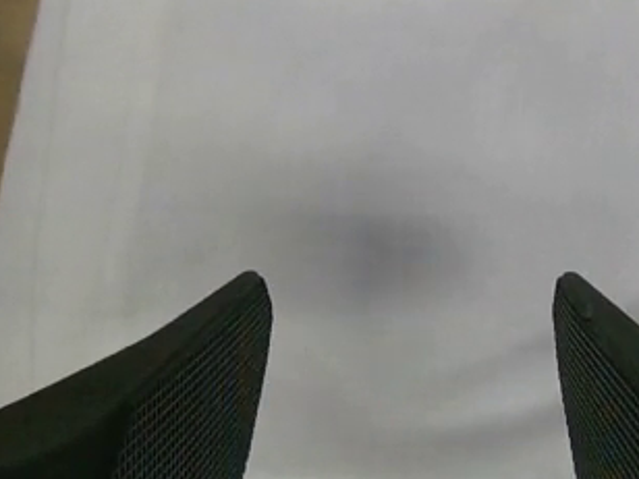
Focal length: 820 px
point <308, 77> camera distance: 7.4 in
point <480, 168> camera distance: 7.4 in
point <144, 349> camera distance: 4.3 in
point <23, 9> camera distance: 7.6 in
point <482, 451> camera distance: 8.1 in
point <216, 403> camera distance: 4.6 in
